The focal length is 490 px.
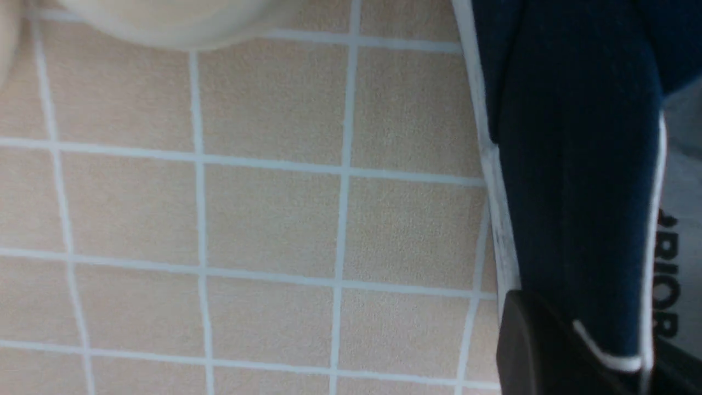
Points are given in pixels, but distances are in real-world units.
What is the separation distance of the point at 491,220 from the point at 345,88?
0.211 feet

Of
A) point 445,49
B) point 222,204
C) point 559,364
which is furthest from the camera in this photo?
point 222,204

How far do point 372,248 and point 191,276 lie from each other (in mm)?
65

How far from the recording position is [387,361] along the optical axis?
0.605 feet

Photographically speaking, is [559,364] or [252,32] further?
[252,32]

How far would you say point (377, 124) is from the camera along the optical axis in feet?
0.510

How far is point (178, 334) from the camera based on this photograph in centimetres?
18.5

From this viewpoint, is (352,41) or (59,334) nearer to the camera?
(352,41)

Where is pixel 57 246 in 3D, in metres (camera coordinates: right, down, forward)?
(-0.104, 0.015, 0.175)

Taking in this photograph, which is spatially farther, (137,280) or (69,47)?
(137,280)

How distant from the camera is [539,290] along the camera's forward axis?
4.41 inches

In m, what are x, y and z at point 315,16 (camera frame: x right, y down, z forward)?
(-0.011, -0.055, 0.145)

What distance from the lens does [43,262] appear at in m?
0.178

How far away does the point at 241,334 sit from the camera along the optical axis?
0.184 m

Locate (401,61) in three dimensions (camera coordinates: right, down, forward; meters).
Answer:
(0.014, -0.043, 0.148)

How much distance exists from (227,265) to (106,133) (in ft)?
0.191

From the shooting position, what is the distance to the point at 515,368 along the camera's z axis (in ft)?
0.343

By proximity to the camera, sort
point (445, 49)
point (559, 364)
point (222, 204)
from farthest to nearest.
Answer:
point (222, 204) → point (445, 49) → point (559, 364)

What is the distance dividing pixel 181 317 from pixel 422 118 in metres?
0.113

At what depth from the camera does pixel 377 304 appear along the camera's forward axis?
17.7cm

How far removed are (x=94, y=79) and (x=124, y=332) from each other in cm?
9.2

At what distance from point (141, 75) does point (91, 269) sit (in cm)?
7.3

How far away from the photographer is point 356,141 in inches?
6.20
